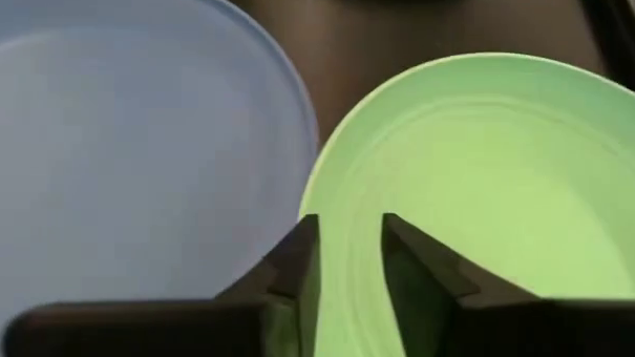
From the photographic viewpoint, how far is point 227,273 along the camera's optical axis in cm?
17.1

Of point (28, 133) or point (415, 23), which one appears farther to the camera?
point (415, 23)

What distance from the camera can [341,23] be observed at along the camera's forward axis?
0.248 meters

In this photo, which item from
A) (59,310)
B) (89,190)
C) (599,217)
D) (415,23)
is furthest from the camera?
(415,23)

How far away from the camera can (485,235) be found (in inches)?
8.01

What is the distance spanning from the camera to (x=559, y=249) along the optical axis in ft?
0.675

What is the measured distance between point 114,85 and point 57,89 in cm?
3.2

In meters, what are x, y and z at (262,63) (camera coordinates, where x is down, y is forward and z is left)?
(-0.073, 0.215, 0.035)

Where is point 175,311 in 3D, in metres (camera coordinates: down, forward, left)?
(0.014, 0.035, 0.015)

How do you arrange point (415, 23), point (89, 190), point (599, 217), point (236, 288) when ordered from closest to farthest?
point (236, 288)
point (89, 190)
point (599, 217)
point (415, 23)

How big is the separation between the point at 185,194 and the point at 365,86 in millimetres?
135

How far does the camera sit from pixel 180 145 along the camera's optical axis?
0.194 meters

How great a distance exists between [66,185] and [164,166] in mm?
51

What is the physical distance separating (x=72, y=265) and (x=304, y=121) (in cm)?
14.3

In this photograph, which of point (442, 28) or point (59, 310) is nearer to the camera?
point (59, 310)

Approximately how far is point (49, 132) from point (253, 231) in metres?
0.129

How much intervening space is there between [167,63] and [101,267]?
0.411 feet

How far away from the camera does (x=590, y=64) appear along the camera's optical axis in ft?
0.869

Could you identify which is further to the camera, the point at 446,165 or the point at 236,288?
the point at 446,165

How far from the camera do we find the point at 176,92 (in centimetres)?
20.6

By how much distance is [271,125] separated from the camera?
0.202 meters

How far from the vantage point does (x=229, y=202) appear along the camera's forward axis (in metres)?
0.185

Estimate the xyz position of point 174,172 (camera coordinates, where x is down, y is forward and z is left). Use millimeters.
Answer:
(-3, 188, 79)
